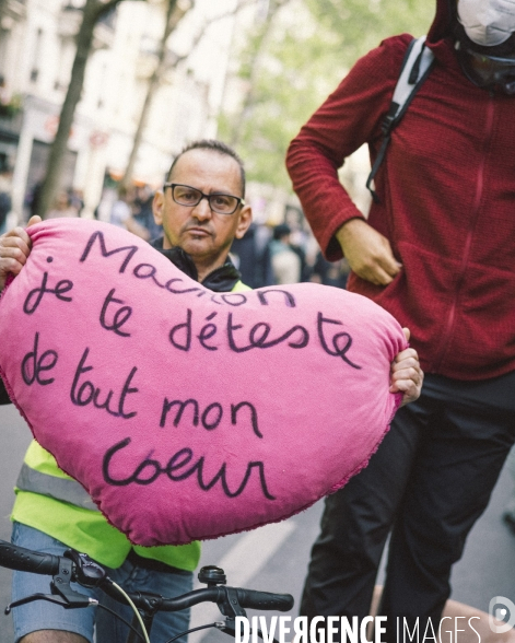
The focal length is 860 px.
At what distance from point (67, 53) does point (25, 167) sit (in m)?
4.71

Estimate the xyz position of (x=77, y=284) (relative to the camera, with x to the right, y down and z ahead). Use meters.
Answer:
(-0.37, -0.08, 1.77)

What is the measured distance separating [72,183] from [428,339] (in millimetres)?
30731

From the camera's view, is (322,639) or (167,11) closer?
(322,639)

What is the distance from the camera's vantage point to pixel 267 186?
51032 millimetres

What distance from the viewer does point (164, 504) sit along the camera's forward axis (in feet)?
5.43

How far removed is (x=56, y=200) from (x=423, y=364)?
11.9m

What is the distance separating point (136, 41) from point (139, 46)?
1.07 feet

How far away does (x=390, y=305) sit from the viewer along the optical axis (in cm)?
230

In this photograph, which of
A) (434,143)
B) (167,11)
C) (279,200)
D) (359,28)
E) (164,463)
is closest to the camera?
(164,463)

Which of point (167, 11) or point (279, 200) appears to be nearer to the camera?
point (167, 11)

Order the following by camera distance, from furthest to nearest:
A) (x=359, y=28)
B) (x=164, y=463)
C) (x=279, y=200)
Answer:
(x=279, y=200) > (x=359, y=28) > (x=164, y=463)

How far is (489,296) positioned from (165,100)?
1554 inches

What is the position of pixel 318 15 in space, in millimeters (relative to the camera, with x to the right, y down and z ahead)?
(1836, -9163, 25720)

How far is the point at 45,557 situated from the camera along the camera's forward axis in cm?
147

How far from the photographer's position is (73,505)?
2.04m

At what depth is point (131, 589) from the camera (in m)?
2.14

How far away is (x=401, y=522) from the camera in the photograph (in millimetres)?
2455

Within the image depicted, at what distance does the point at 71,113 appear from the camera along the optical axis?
1262 cm

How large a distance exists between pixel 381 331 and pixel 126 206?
14075 mm

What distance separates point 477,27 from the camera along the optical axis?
220 centimetres

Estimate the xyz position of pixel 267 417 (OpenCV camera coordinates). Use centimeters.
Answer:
(2, 19, 170)

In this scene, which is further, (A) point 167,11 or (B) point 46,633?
(A) point 167,11
